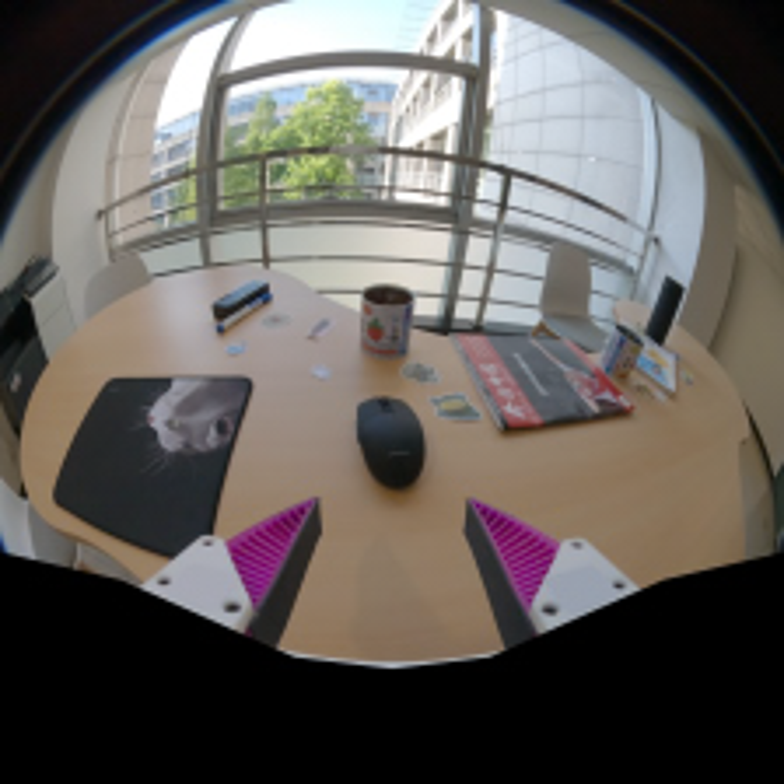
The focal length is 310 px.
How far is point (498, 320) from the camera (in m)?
1.925
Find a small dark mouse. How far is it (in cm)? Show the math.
Pixel: (390, 435)
Endpoints: (362, 442), (421, 442)
Size in the image = 421 - 362 = 59 px
True size ≈ 5.5 cm
Distance = focal length × true size / size in the image = 310 × 5.5 / 59 = 28.9 cm
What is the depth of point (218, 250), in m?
1.496
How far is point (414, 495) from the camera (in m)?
0.274
